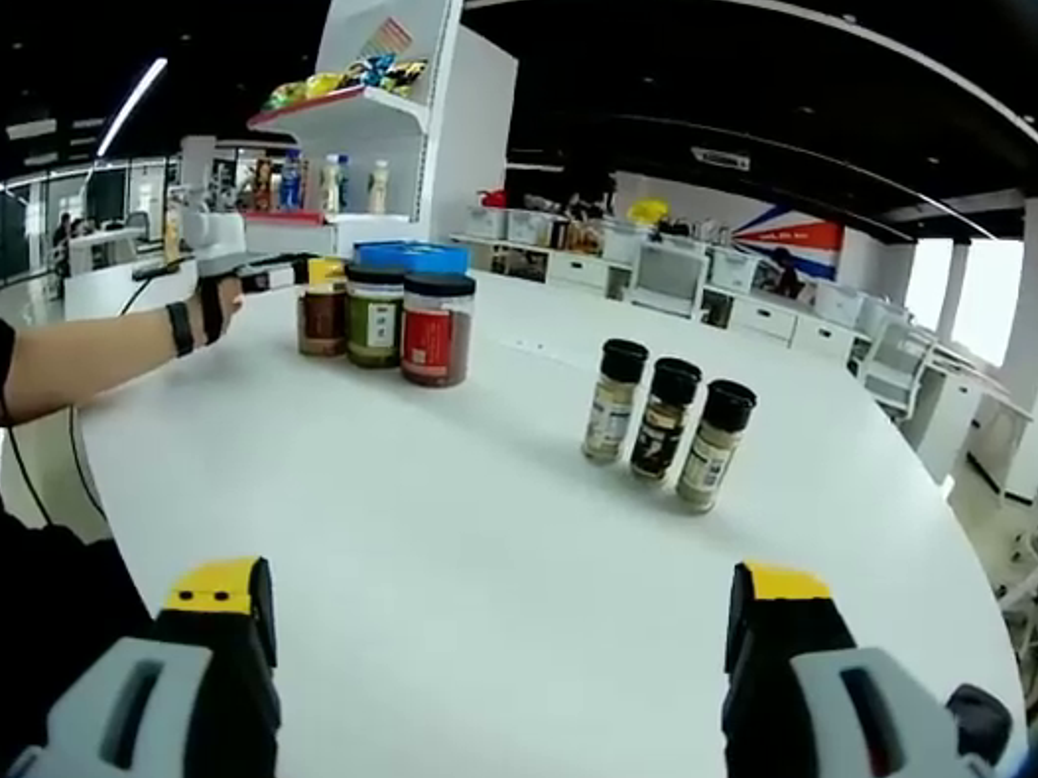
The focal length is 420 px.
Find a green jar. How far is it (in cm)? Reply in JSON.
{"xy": [375, 288], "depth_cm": 47.1}
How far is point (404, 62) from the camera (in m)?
1.129
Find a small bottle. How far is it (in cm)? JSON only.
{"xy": [625, 357], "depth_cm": 33.6}
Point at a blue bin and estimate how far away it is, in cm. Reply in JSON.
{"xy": [414, 257], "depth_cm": 97.6}
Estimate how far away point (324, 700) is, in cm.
13.6
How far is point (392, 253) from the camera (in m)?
0.991
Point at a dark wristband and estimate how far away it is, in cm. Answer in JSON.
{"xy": [182, 335], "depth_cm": 36.4}
